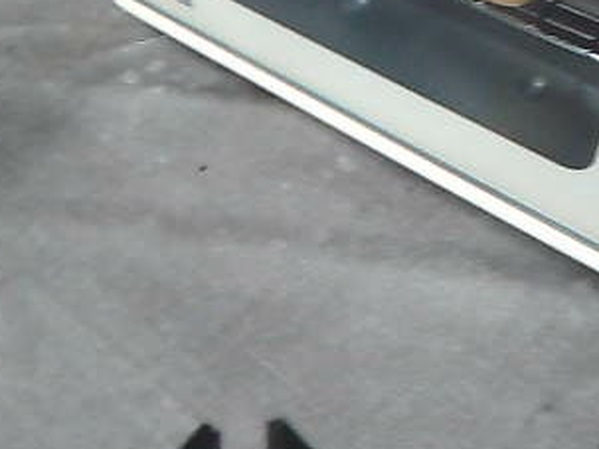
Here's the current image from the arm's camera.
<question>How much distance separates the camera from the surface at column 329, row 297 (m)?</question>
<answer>0.388</answer>
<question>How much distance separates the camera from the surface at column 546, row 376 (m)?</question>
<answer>0.360</answer>
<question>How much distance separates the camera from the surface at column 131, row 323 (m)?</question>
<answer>0.388</answer>
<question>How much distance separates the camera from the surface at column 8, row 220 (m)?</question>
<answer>0.425</answer>
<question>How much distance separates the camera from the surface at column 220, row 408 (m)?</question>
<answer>0.362</answer>
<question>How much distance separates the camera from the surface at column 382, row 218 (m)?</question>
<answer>0.409</answer>
